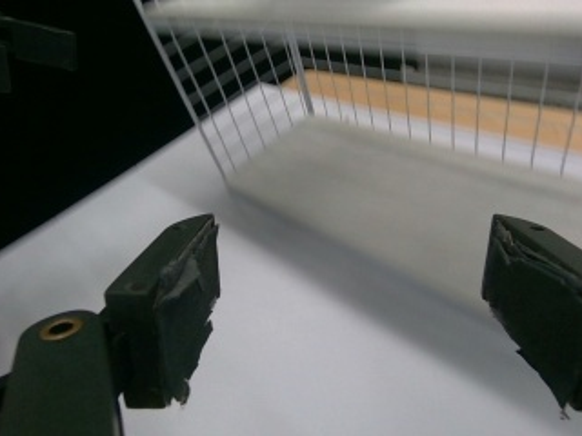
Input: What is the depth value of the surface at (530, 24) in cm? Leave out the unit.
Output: 15.8
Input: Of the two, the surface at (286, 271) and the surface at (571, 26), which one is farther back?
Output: surface at (286, 271)
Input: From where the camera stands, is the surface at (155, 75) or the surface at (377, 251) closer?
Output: surface at (377, 251)
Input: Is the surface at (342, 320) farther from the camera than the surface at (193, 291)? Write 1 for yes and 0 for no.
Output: 1
